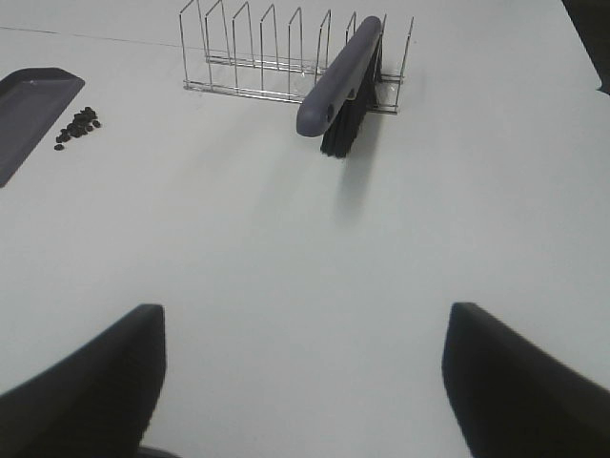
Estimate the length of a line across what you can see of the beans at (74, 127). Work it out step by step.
True size ~ 6.0 cm
Endpoints: (55, 139), (96, 115)
Size in the image = sqrt((96 - 55)**2 + (139 - 115)**2) = 48 px
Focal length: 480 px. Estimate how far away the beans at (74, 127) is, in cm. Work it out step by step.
Distance = focal length * true size / size in the image = 480 * 6.0 / 48 = 60.0 cm
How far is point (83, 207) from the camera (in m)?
0.503
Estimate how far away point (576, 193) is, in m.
0.542
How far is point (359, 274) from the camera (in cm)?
45.2
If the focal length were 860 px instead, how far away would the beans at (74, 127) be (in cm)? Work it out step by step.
Distance = focal length * true size / size in the image = 860 * 6.0 / 48 = 107.5 cm
